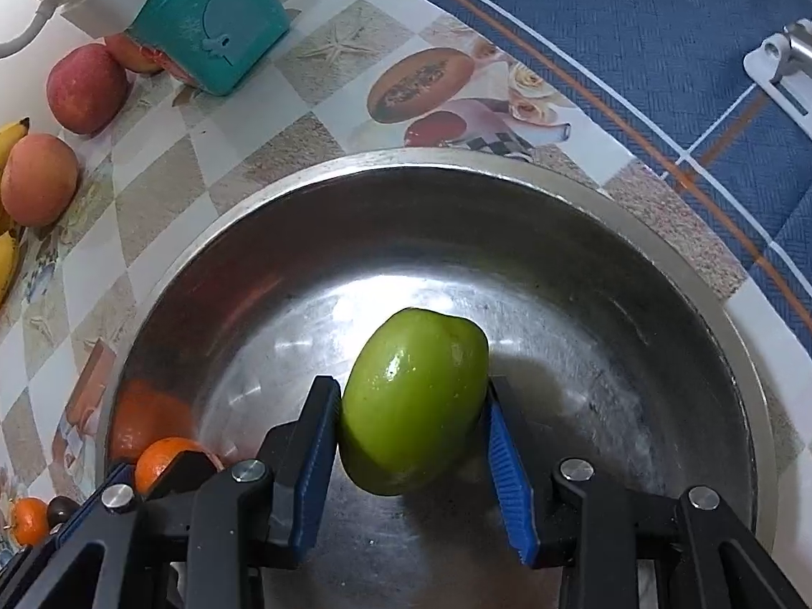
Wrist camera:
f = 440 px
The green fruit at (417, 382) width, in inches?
1.3 in
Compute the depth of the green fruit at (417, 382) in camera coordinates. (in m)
0.099 m
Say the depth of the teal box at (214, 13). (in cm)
18.7 cm
